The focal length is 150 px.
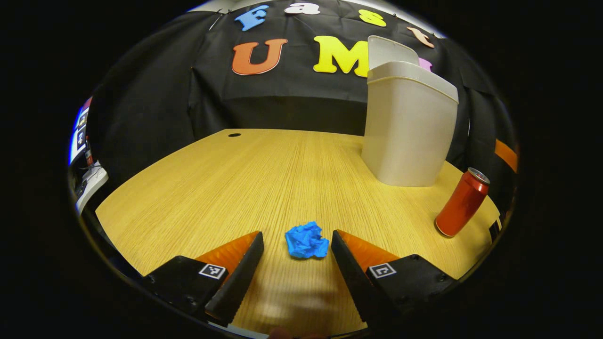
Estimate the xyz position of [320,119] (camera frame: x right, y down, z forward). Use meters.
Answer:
(0.089, -0.269, 0.616)

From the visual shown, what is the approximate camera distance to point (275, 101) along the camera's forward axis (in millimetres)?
585

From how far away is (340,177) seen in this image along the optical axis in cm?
28.3

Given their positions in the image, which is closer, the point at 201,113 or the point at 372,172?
the point at 372,172

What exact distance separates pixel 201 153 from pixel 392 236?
0.486 metres

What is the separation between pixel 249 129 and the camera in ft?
2.105

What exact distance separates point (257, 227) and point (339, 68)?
2.318 feet

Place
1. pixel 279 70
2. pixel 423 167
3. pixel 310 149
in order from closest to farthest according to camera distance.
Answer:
pixel 423 167 → pixel 310 149 → pixel 279 70

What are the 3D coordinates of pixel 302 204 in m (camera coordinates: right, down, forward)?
(0.003, 0.050, 0.210)

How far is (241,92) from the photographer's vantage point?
0.566m

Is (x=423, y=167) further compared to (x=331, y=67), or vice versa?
(x=331, y=67)

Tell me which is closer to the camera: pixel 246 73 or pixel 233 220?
pixel 233 220

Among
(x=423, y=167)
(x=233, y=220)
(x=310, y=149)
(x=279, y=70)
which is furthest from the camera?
(x=279, y=70)

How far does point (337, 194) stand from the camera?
23.3cm

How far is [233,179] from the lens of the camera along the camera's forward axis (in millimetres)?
260

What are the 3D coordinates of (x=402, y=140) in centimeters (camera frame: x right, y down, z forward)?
(18.6, -6.9, 22.1)

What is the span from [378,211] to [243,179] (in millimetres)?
234

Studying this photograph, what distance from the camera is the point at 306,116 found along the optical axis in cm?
61.4

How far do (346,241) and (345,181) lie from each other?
16.4 cm

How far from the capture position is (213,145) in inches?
16.93

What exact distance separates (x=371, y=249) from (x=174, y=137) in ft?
2.908

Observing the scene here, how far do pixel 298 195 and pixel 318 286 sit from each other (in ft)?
0.501

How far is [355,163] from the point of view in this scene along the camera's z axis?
0.349 m
